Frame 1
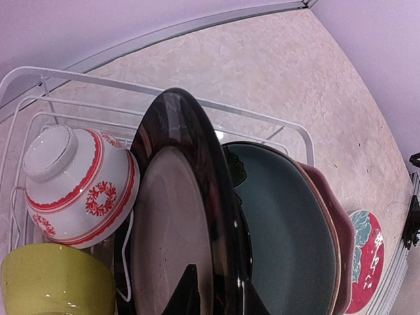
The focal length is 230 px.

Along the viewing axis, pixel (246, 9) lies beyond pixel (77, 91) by 18.6 centimetres.
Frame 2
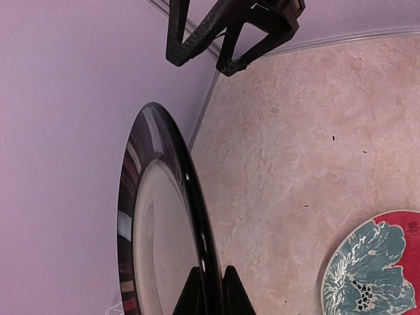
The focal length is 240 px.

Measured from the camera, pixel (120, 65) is 53.4 centimetres away.
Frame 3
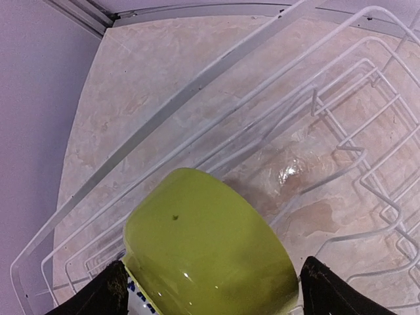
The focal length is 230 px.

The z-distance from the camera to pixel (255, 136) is 20.3 centimetres.
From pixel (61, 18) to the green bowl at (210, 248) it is 39.1 centimetres.
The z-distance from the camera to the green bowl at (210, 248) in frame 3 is 8.1 centimetres.
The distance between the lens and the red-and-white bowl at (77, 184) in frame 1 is 14.3 centimetres.
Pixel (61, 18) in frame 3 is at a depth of 26.5 centimetres.
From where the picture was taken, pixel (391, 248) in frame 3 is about 14.7 centimetres away.
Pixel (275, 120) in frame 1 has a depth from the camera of 22.4 centimetres.
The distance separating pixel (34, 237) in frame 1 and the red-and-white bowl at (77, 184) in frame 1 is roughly 14.3 centimetres.
